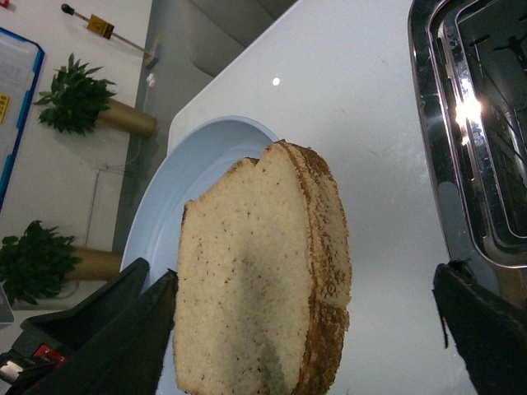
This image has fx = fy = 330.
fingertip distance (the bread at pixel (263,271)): 0.017 metres
